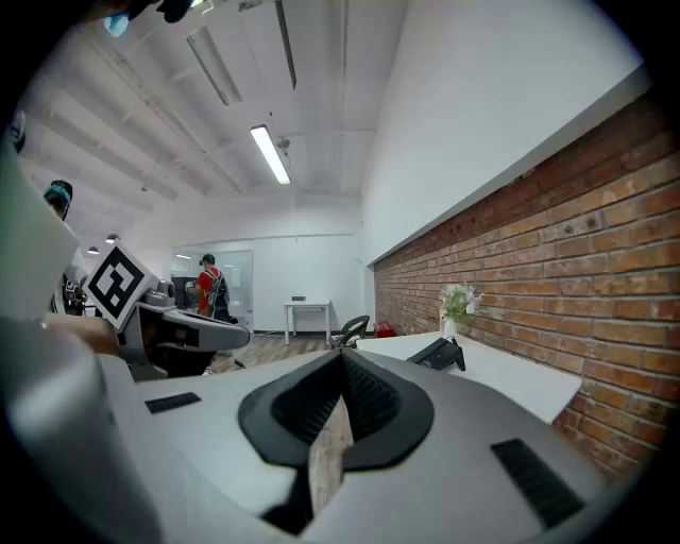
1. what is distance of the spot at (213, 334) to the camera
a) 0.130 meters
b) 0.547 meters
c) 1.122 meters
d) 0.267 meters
a)
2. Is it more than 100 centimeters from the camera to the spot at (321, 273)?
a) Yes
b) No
a)
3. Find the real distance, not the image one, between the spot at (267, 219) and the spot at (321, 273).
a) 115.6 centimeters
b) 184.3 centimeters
b)
